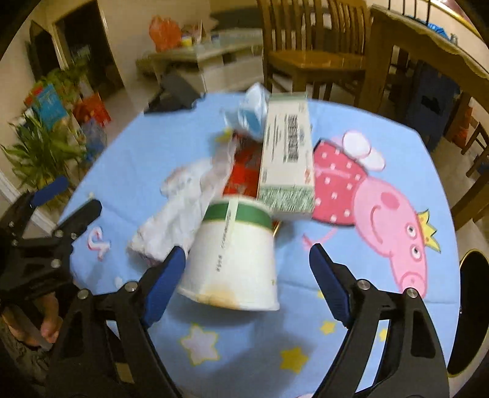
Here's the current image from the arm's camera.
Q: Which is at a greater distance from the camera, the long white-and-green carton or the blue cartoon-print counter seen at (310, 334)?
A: The long white-and-green carton
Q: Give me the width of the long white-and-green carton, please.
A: About 1.9 in
